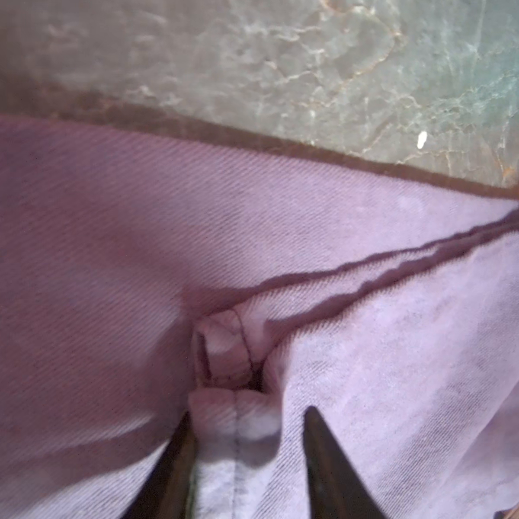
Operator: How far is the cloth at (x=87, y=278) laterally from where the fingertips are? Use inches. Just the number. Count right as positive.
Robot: -1.6
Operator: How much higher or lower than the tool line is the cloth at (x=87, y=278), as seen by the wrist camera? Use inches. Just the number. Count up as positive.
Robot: +2.0
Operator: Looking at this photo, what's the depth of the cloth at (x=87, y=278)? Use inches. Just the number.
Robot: 2.9
